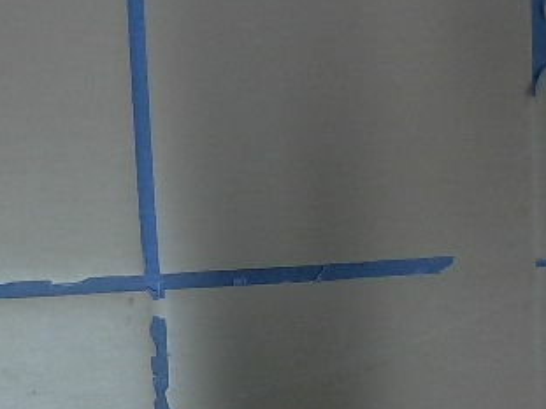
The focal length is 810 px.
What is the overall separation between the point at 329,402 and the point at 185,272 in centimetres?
12.2

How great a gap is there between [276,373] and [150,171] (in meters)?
0.148

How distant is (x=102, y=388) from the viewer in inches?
19.43

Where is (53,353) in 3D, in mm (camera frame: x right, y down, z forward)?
(-136, 92, 490)

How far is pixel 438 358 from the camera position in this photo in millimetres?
517

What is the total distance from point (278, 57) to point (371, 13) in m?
0.062

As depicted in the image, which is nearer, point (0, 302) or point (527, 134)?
point (0, 302)

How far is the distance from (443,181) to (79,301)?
23.7cm

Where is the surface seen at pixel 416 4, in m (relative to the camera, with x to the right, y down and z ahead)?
(0.086, -0.121, 0.517)

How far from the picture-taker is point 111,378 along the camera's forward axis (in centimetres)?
49.4

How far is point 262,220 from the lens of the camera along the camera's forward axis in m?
0.506

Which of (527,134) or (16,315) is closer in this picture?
(16,315)

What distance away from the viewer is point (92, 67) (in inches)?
19.50

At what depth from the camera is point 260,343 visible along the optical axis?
0.505 m

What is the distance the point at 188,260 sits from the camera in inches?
19.70

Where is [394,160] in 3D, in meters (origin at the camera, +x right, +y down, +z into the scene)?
(0.074, -0.026, 0.515)

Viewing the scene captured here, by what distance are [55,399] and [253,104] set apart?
0.722 ft

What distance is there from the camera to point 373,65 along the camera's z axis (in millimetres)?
514

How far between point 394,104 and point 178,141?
0.134 metres

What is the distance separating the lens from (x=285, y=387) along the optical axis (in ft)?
1.660
